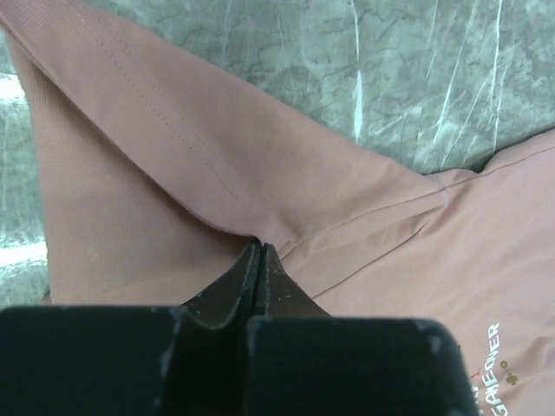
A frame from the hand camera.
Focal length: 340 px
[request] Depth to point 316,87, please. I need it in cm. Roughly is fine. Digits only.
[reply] 16
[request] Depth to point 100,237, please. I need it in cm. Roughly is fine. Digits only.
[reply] 14
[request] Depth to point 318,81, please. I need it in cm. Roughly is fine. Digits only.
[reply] 16
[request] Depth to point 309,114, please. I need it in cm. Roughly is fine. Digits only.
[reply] 16
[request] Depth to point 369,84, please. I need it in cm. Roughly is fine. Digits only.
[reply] 17
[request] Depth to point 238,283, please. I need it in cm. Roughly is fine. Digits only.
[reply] 10
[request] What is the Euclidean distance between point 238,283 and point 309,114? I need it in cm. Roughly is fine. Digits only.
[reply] 10
